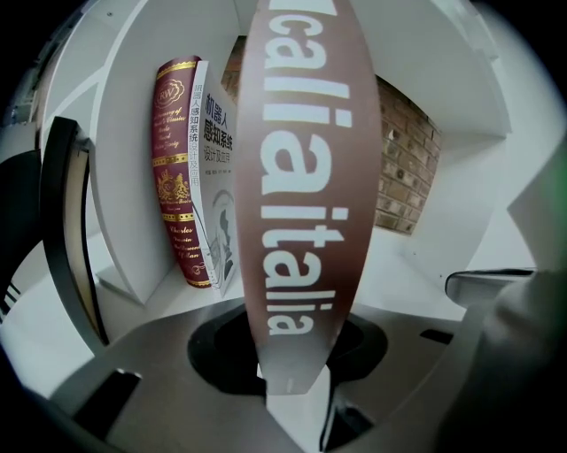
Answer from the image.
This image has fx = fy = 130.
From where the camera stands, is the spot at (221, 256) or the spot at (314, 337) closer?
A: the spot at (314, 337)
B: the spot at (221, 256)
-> A: the spot at (314, 337)
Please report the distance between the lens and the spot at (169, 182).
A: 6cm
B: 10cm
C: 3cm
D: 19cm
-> B: 10cm
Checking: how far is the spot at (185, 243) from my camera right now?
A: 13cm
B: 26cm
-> A: 13cm
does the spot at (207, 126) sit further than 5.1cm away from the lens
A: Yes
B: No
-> A: Yes
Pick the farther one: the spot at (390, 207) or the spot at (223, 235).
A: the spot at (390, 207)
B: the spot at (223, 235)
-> A: the spot at (390, 207)
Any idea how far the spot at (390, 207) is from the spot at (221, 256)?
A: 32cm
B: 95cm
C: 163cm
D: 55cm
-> D: 55cm
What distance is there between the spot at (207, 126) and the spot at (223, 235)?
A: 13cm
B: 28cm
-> A: 13cm
